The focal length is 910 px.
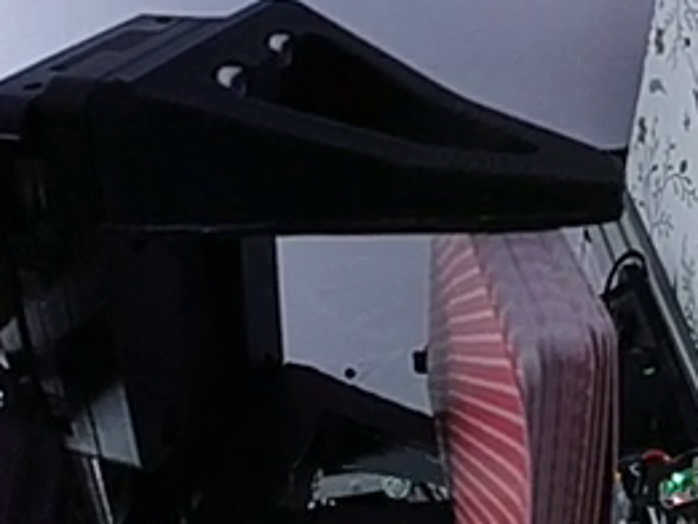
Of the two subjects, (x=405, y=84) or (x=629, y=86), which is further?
(x=629, y=86)

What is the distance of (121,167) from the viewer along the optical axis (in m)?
0.128

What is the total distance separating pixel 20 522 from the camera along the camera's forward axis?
105mm

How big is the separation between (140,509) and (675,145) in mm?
410

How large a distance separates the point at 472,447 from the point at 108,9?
0.532 metres

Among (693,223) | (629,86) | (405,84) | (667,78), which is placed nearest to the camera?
(405,84)

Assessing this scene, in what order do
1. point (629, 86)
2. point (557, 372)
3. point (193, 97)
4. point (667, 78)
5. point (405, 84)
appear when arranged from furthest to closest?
point (629, 86) > point (667, 78) > point (405, 84) > point (193, 97) > point (557, 372)

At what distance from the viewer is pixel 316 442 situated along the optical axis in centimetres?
19.5

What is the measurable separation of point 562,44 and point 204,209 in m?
0.531

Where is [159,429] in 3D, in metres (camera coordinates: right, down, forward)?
(-0.034, 0.030, 0.159)

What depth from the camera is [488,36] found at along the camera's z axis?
2.000 feet

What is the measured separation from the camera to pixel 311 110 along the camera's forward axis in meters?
0.167

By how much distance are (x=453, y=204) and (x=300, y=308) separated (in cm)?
63.4

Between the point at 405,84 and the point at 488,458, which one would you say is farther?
the point at 405,84

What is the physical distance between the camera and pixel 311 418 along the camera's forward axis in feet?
0.649

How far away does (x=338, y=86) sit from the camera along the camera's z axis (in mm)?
164

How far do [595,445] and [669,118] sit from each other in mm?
435

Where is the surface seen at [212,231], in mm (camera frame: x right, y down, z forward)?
(-20, -4, 133)

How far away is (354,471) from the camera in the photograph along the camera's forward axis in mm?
200

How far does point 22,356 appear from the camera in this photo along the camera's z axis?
15.3 cm

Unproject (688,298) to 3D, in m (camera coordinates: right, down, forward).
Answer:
(0.186, 0.021, 0.479)

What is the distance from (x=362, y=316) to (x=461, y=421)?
61.2 cm
